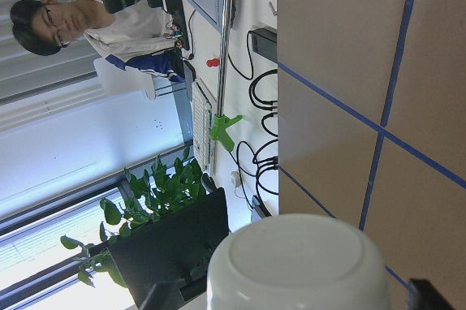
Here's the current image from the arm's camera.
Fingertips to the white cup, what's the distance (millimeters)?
48 mm
